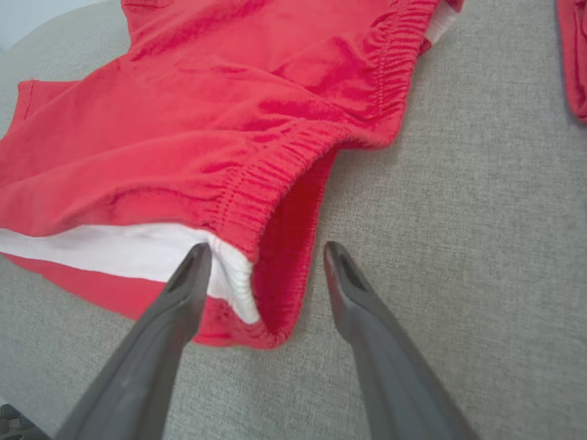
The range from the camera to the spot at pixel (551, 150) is twelve centimetres.
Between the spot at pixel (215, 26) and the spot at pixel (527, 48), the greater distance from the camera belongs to the spot at pixel (215, 26).
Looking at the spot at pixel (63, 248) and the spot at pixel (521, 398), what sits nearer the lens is the spot at pixel (521, 398).
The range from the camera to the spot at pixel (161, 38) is twenty-two centimetres.
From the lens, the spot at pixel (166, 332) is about seven centimetres away.
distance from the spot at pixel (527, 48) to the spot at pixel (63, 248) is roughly twenty-six centimetres
